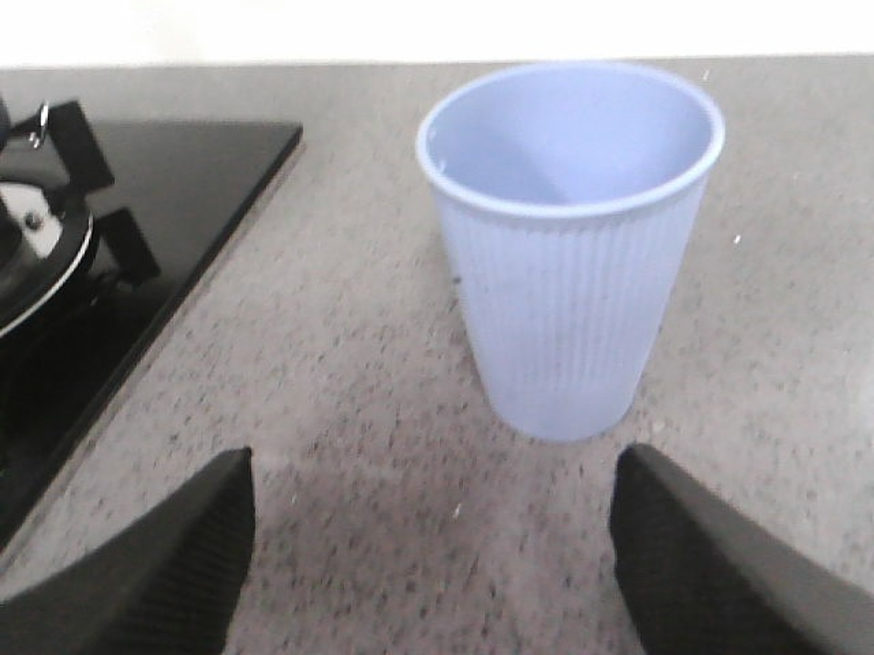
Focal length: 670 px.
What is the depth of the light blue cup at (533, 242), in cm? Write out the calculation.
Actual size ≈ 11.2 cm
Edge pixels: (484, 387), (596, 63)
Apparent size = √((596 − 484)² + (387 − 63)²) = 343 px
Distance from the camera = focal length × actual size / apparent size = 670 × 11.2 / 343 = 21.9 cm
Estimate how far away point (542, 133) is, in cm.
21.9
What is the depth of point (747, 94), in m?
0.399
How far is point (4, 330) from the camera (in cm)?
30.3
